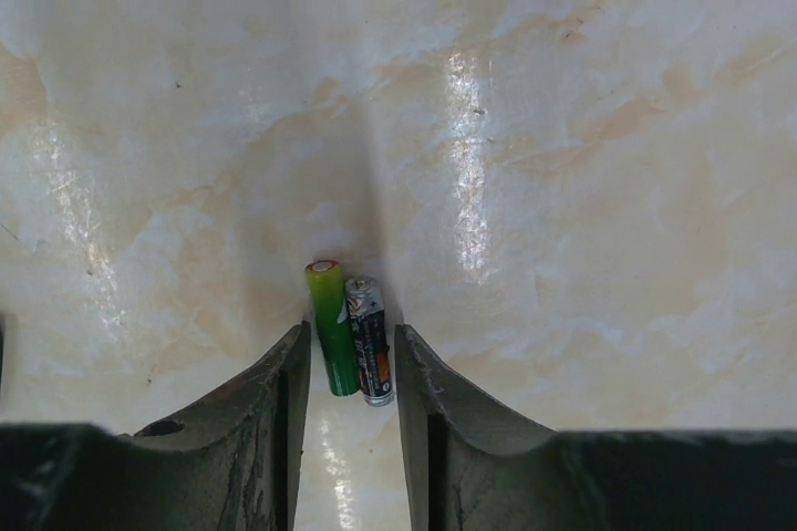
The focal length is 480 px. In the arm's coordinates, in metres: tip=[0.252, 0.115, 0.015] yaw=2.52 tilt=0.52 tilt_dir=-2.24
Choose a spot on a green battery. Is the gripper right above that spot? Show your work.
Green battery: at (323, 271)
Going straight down, the gripper lands at: (351, 334)
Offset right in the image ≈ -0.008 m
Offset up in the image ≈ 0.021 m
Image right, in the arm's axes = (cos(yaw), sin(yaw)) = (cos(2.52), sin(2.52)) = (-0.813, 0.582)
Image up, in the arm's axes = (-sin(yaw), cos(yaw)) = (-0.582, -0.813)
Move = offset right × image right + offset up × image up = -0.008 × (-0.813, 0.582) + 0.021 × (-0.582, -0.813) = (-0.006, -0.022) m
New position = tip + move = (0.252, 0.115) + (-0.006, -0.022) = (0.246, 0.093) m
Distance to move = √((-0.006)² + (-0.022)²) = 0.023 m
Lined up (within 0.02 m)? 0.023 ≥ 0.02, so no
